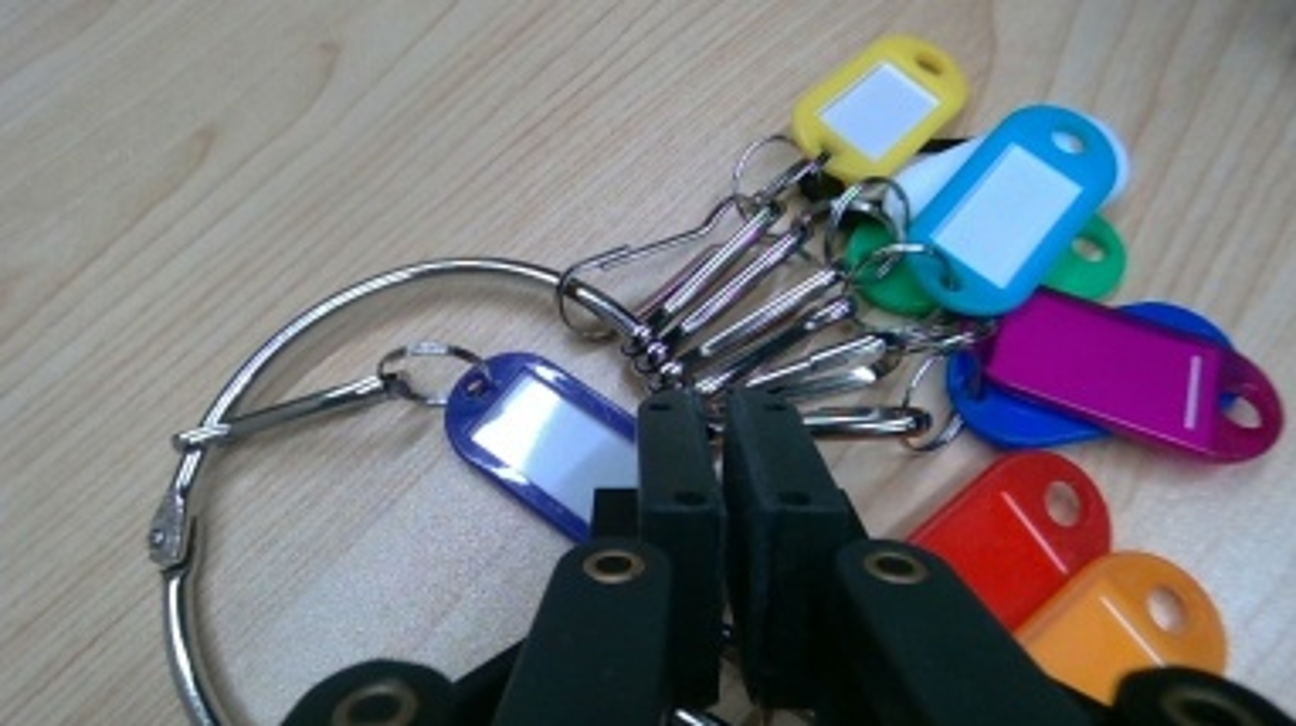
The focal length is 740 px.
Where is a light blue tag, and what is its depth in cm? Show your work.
Pixel: (1005, 205)
Edge pixels: (960, 165), (1063, 249)
Size in the image = sqrt((1063 - 960)**2 + (249 - 165)**2) = 133 px
Real size ~ 2.2 cm
Depth = focal length * real size / size in the image = 740 * 2.2 / 133 = 12.2 cm
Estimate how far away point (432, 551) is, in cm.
11.3
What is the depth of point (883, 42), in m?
0.145
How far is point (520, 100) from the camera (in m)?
0.153
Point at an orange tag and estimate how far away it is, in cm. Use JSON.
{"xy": [1121, 622], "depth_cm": 9.8}
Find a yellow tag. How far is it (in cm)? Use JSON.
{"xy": [880, 106], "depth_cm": 13.6}
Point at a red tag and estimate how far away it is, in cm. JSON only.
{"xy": [1012, 541], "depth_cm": 10.3}
